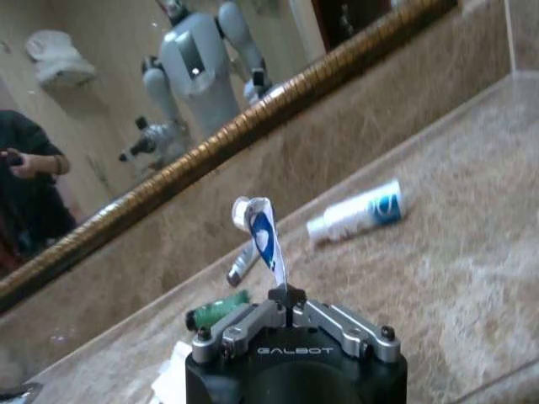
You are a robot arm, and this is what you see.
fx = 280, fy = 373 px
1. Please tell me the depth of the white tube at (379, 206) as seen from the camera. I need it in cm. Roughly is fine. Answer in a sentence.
Relative to the camera, the white tube at (379, 206) sits at a depth of 37 cm.
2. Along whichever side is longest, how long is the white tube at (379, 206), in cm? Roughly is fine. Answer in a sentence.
Judging from the image, the white tube at (379, 206) is about 14 cm long.
